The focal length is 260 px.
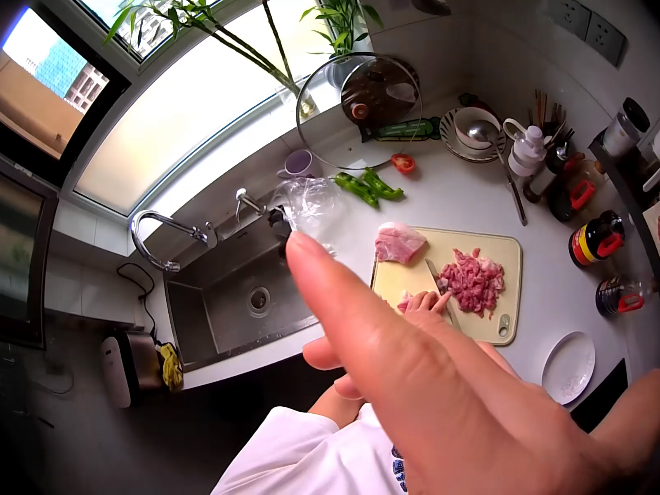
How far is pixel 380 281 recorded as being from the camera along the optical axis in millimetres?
624

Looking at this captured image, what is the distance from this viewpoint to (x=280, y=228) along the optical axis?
848mm

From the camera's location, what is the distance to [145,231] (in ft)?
2.96

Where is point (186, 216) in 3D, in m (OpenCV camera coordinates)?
(-0.524, -0.111, 0.814)

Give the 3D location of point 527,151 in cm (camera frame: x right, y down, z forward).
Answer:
(44.6, -21.7, 41.4)

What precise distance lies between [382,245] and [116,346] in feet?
3.19

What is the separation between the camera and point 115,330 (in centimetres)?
70.6

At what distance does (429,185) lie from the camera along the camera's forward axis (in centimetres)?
66.3

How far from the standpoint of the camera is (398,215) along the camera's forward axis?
66.8 cm

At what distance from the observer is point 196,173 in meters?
0.76

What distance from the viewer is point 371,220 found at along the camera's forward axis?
69.3cm

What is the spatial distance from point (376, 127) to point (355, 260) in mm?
422

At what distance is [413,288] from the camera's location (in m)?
0.59

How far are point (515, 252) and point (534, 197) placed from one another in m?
0.18

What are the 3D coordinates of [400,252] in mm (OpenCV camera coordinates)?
(173, 12, 609)

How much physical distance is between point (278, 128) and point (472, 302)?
0.72 metres
